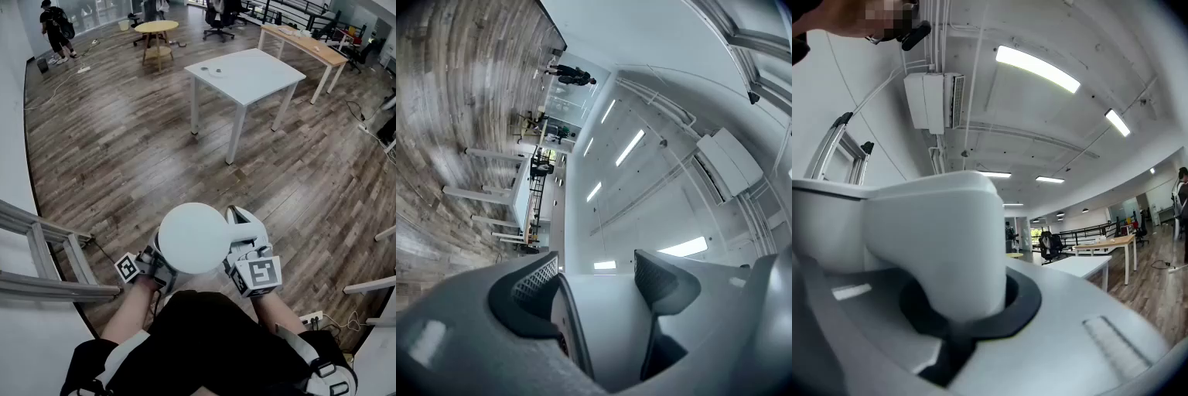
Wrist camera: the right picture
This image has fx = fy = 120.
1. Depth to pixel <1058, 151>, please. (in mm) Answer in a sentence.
Relative to the camera, pixel <1058, 151> sits at a depth of 3291 mm.
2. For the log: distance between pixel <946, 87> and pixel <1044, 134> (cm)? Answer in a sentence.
The direct distance between pixel <946, 87> and pixel <1044, 134> works out to 234.1 cm.
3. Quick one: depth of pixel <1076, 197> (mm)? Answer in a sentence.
Pixel <1076, 197> has a depth from the camera of 4213 mm.
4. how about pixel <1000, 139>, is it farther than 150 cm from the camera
yep
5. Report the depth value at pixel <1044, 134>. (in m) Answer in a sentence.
From the lens, pixel <1044, 134> is about 2.489 m away.
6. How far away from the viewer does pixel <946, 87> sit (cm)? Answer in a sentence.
Seen from the camera, pixel <946, 87> lies at a depth of 102.9 cm.
